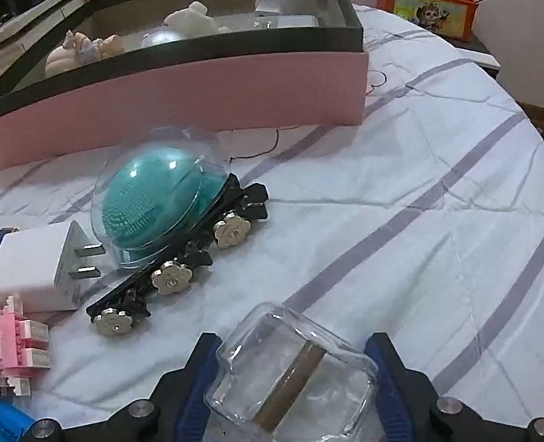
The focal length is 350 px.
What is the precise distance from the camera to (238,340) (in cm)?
11.4

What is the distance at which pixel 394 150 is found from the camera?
170 mm

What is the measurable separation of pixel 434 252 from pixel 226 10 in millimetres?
338

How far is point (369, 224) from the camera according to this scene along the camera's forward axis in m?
0.143

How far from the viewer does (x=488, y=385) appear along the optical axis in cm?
9.4

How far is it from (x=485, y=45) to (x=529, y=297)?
1.506 meters

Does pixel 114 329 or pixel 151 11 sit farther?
pixel 151 11

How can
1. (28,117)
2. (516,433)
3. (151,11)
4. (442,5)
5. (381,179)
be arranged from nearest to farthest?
(516,433) < (381,179) < (28,117) < (151,11) < (442,5)

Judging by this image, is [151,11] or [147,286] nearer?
[147,286]

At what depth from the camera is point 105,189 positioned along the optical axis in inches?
7.03

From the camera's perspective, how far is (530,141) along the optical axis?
17.1 centimetres

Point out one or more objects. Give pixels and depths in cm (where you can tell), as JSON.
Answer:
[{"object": "clear glass bottle", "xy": [298, 387]}, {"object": "clear dome", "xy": [152, 196]}, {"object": "white plug charger", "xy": [36, 270], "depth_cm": 12.7}, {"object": "black flowered hair clip", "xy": [174, 275], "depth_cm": 13.0}]

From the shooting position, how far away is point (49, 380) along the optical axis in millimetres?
114

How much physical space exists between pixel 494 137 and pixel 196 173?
170mm

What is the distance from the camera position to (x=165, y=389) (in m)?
0.082

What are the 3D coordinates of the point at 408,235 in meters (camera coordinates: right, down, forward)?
(0.057, 0.005, 0.137)

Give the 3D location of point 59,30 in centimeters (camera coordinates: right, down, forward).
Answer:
(-22.4, -20.7, 27.2)

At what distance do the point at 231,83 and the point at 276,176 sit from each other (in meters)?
0.057
